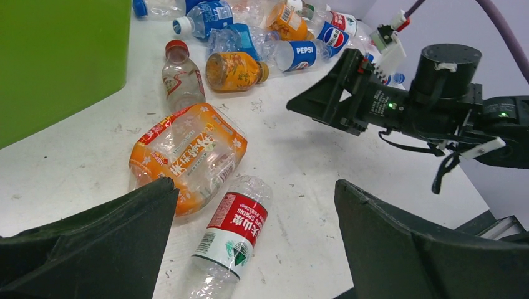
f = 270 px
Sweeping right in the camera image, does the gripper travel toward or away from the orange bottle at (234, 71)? away from
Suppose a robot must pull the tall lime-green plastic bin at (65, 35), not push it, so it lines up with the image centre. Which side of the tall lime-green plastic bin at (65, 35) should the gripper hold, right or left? right
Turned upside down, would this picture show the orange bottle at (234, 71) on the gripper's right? yes
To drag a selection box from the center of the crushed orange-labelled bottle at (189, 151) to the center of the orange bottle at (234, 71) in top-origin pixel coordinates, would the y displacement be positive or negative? negative
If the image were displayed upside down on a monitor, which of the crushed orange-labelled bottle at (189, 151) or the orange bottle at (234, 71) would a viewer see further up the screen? the crushed orange-labelled bottle
